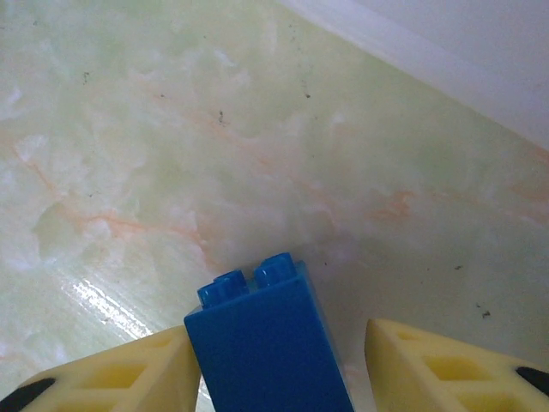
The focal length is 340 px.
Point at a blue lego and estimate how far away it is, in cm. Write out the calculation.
Pixel: (258, 332)
Endpoints: (202, 371), (326, 329)
Apparent span = √((326 - 202)² + (371 - 329)²) = 131 px
Real span ≈ 3.2 cm
Depth = focal length × real span / apparent span = 340 × 3.2 / 131 = 8.3 cm
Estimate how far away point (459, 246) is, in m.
0.106
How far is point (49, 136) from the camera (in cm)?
12.0
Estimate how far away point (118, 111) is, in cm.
11.8
